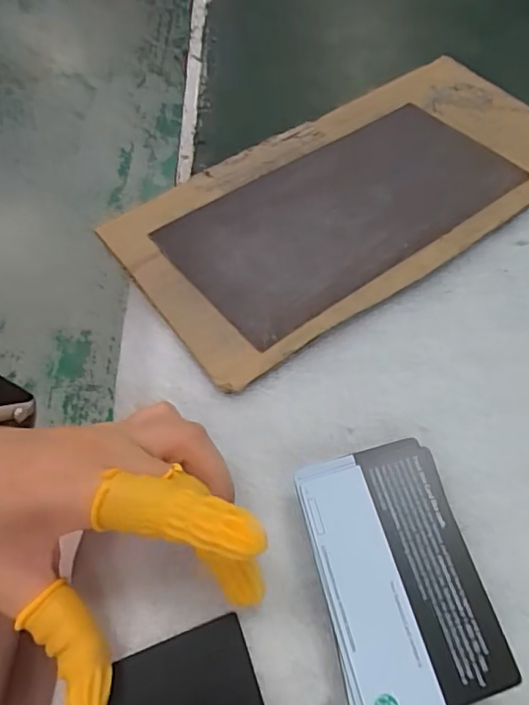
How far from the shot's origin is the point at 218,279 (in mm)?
274

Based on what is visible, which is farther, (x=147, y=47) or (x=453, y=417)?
(x=147, y=47)

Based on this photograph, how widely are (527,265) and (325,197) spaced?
11.8cm

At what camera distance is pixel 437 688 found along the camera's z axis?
17.3cm

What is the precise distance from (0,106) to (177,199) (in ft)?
4.902

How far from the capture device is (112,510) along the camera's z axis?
0.179 metres

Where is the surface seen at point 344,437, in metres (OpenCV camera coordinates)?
(0.037, 0.039, 0.239)

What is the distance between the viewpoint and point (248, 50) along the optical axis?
15.33 inches

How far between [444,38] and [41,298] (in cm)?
109.3

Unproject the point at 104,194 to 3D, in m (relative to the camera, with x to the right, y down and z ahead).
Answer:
(-0.398, -0.399, 1.344)

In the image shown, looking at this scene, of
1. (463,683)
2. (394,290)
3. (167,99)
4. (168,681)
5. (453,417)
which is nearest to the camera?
(463,683)

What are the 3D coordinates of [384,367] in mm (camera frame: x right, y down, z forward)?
(59, 7, 254)

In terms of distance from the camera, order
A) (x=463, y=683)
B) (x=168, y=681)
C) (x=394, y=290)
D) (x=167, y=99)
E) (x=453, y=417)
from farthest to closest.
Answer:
(x=167, y=99), (x=394, y=290), (x=453, y=417), (x=168, y=681), (x=463, y=683)

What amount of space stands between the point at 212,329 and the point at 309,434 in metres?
0.072

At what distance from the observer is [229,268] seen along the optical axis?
0.276 m

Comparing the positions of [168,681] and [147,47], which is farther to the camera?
[147,47]

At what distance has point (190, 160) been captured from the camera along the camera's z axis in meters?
0.339

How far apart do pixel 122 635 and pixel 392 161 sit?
280 mm

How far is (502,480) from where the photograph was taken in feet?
0.744

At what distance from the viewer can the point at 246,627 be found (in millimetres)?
205

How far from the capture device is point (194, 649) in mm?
203

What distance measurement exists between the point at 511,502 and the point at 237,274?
6.64 inches

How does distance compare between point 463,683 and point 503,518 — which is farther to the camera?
point 503,518
